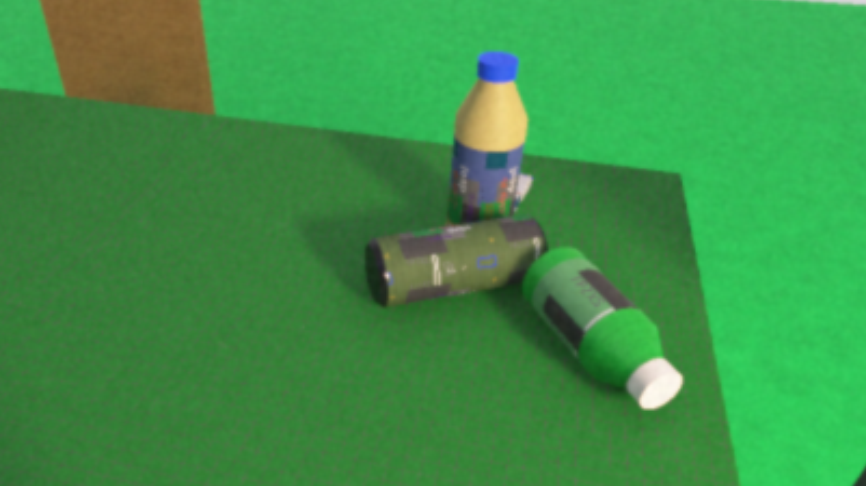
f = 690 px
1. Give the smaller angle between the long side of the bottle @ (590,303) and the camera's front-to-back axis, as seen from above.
27 deg
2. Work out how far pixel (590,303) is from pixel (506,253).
8.0cm
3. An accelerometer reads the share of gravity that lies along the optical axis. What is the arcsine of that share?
35 deg
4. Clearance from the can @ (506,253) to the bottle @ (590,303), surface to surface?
1.1cm
